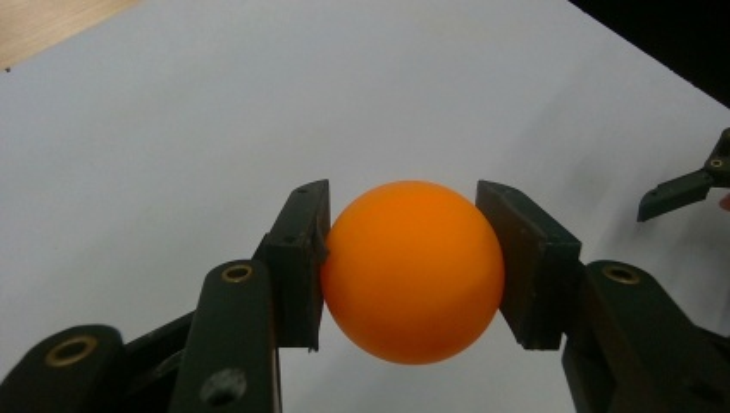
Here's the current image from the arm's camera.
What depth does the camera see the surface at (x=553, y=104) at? roughly 30.2 centimeters
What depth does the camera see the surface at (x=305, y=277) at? roughly 7.8 centimeters
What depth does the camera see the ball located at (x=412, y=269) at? roughly 7.9 centimeters
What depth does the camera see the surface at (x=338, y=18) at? roughly 29.5 centimeters
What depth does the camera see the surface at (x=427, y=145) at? roughly 26.5 centimeters
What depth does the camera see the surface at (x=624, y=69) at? roughly 33.2 centimeters
